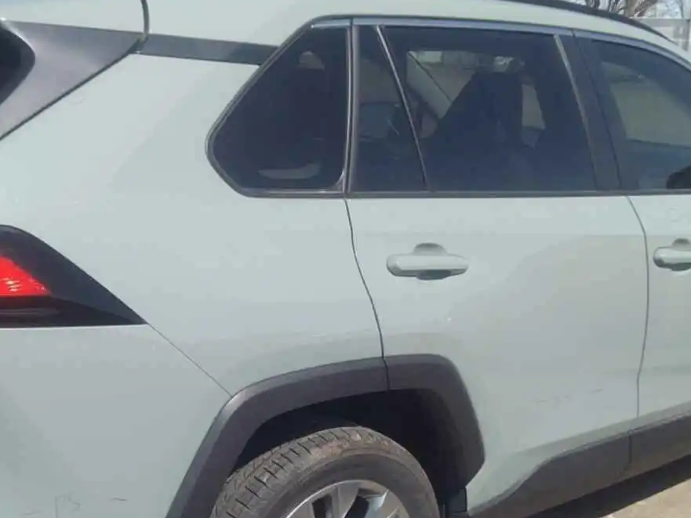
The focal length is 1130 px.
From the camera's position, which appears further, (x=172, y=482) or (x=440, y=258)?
(x=440, y=258)

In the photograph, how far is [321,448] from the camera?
2.72 m

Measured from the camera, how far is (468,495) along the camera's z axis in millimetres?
3146

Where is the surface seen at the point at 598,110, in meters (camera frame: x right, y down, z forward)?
(0.80, -0.46, 3.64)

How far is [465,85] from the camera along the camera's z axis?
11.0 feet

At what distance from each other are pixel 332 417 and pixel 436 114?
913 mm

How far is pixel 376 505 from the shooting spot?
2.91 meters

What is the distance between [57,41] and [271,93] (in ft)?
1.77

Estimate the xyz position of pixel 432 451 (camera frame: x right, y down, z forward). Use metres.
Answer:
(0.24, 0.53, 3.11)

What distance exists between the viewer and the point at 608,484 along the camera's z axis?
371 centimetres

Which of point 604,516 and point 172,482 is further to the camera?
point 604,516

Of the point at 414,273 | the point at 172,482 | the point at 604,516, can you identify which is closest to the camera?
the point at 172,482

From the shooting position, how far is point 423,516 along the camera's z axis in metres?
3.02

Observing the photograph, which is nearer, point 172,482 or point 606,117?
point 172,482

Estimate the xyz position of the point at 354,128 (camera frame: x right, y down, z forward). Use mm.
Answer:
(23, -331, 2928)

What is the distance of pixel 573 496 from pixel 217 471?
1.49 meters

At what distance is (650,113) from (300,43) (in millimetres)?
1556

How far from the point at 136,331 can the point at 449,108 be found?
1284 mm

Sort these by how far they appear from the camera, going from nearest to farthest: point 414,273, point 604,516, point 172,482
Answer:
point 172,482 < point 414,273 < point 604,516

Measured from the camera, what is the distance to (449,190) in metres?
3.07

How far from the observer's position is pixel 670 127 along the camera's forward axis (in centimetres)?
405

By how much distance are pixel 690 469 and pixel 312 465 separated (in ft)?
8.99

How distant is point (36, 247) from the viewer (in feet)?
7.46
